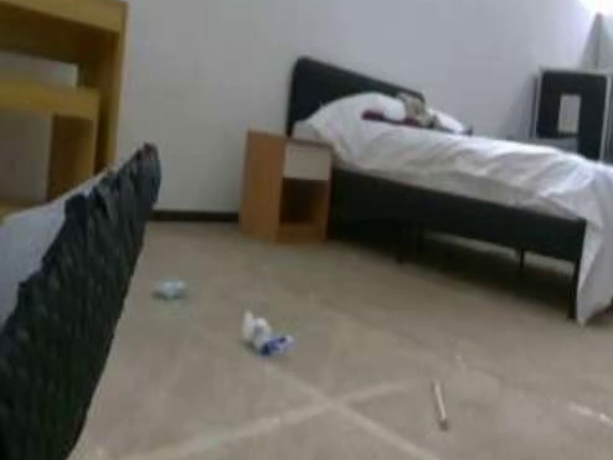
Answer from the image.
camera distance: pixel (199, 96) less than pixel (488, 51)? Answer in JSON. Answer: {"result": true}
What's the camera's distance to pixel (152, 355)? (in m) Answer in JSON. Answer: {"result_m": 1.51}
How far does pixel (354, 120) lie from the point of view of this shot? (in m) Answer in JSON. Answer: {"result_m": 3.46}
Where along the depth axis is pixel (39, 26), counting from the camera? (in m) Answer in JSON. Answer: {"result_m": 2.48}
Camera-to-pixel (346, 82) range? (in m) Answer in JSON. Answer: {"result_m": 3.97}
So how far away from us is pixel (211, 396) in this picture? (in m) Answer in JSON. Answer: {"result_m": 1.34}
